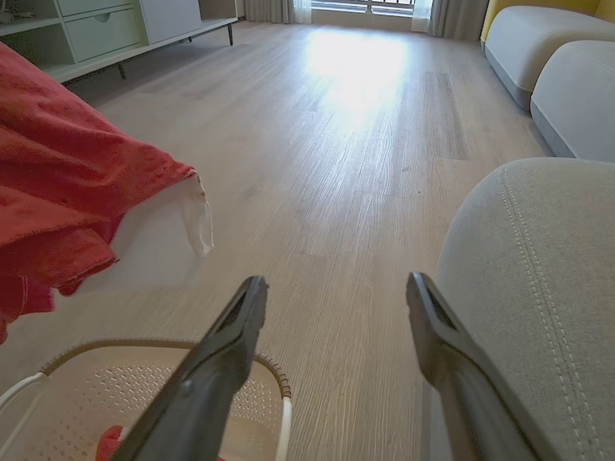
Depth-wise, the spot at pixel (136, 17) exceeds the spot at pixel (423, 181) by 19.2 inches.
Along the camera's viewing axis, the sunlit wooden floor at (340, 130) is 51.3 inches out.
In the comparison between the spot at pixel (606, 341) and the spot at pixel (453, 186), the closer to the camera is the spot at pixel (606, 341).
The straight-line distance between the sunlit wooden floor at (340, 130) and the spot at pixel (255, 440) is 42.4 inches.
